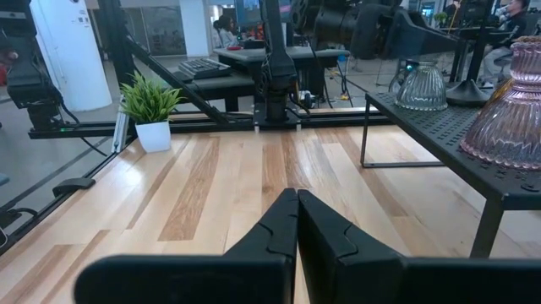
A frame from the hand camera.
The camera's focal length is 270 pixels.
In the depth comparison of point (235, 192) and point (357, 242), the closer one is point (357, 242).
The z-distance from the camera to point (289, 226) is 7.2 cm.
Between point (301, 110) and point (193, 46), the one lying at greater depth is point (193, 46).
In camera coordinates, point (415, 264) has a depth of 3.5 cm.
The camera is separated from point (481, 96) by 37.5 cm.
The Euclidean distance from point (235, 192) to point (415, 264) measures 42.1 cm.
